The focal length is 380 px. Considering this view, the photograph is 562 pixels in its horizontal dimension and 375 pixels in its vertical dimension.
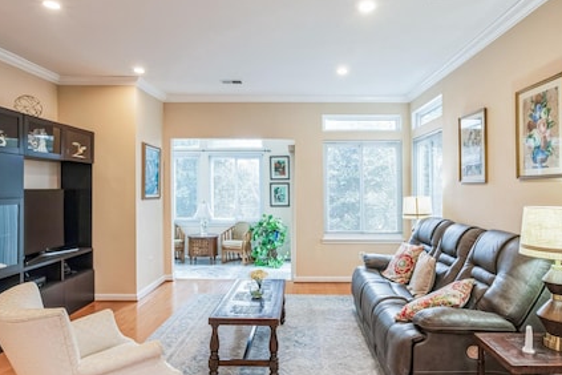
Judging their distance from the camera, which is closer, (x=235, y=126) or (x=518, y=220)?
(x=518, y=220)

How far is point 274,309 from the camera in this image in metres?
3.09

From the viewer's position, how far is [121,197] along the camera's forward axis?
5037 mm

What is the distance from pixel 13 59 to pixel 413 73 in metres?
4.60

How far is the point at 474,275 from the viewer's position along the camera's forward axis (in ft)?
9.80

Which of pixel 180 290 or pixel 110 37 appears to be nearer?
pixel 110 37

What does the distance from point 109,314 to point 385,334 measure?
1915 millimetres

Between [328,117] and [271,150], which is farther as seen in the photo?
[271,150]

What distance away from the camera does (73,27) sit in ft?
11.3

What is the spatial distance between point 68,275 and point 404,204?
428 cm

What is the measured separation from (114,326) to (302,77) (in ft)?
12.0

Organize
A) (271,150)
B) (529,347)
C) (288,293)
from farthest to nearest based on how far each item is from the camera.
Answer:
(271,150) > (288,293) > (529,347)

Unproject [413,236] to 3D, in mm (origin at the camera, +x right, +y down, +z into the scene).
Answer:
(1628, 594, 4577)

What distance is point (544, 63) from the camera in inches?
106

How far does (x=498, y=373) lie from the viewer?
2338 millimetres

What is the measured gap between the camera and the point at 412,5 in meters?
2.97

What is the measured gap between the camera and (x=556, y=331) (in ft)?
6.50

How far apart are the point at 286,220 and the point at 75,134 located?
16.0 feet

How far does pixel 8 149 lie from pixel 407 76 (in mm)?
4472

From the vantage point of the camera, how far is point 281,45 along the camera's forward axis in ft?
12.6

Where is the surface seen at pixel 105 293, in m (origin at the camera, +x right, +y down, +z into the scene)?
(-2.30, 1.39, 5.05)

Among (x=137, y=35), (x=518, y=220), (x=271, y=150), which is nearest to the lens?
(x=518, y=220)

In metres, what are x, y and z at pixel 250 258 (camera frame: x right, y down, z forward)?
(-0.64, 1.50, 7.99)
